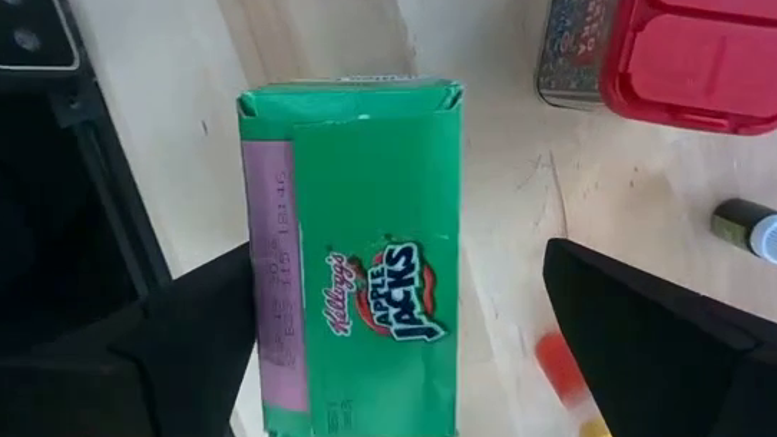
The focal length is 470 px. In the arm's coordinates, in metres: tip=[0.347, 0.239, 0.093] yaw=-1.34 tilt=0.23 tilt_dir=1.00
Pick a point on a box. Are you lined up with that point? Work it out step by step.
Box: pixel (353, 260)
Where the gripper would land: (416, 267)
Error right in the picture ≈ -0.010 m
Error up in the picture ≈ 0.011 m
Picture right, in the arm's axes = (cos(yaw), sin(yaw)) = (cos(-1.34), sin(-1.34)) = (0.229, -0.973)
Picture up, in the arm's axes = (-sin(yaw), cos(yaw)) = (0.973, 0.229)
Move = error right * picture right + error up * picture up = -0.010 * (0.229, -0.973) + 0.011 * (0.973, 0.229) = (0.008, 0.012) m
New position = tip + move = (0.347, 0.239) + (0.008, 0.012) = (0.355, 0.251) m
Length of the move = sqrt(0.008^2 + 0.012^2) = 0.014 m
Lined up (within 0.02 m)? 0.014 < 0.02, so yes
